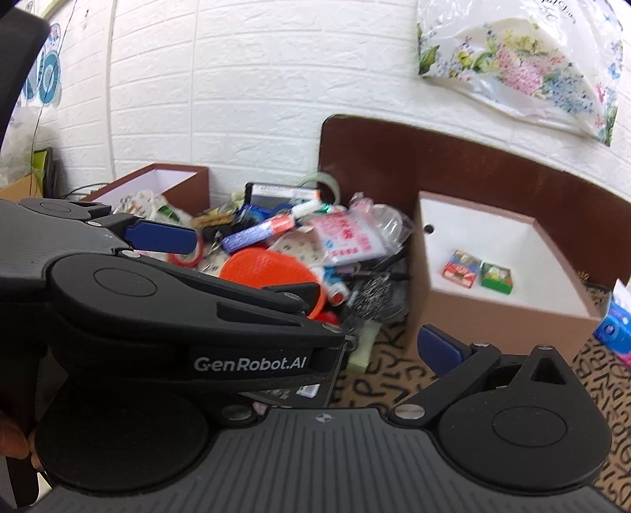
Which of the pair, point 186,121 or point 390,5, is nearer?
point 390,5

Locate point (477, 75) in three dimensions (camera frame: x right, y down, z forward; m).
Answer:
(0.274, -0.320, 0.402)

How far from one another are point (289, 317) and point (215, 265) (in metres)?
0.290

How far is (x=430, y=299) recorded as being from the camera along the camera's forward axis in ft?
0.965

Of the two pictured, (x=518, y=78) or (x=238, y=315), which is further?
(x=518, y=78)

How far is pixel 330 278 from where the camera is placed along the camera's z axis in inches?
14.39

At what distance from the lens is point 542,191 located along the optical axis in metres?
0.466

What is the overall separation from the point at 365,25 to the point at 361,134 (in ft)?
0.736

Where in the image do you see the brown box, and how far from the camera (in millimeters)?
(492,327), 292 millimeters

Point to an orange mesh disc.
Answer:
[268,268]

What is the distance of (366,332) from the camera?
1.133 feet

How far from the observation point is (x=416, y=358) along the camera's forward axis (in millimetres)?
346

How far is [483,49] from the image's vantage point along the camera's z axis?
360 mm

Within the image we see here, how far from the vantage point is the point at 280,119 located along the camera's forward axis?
0.558m

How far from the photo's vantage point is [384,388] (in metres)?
0.310

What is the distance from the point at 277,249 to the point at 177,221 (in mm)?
142

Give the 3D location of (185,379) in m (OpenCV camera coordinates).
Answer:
(-0.033, 0.030, 0.060)

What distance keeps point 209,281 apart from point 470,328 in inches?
11.88

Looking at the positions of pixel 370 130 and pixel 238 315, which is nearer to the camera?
pixel 238 315
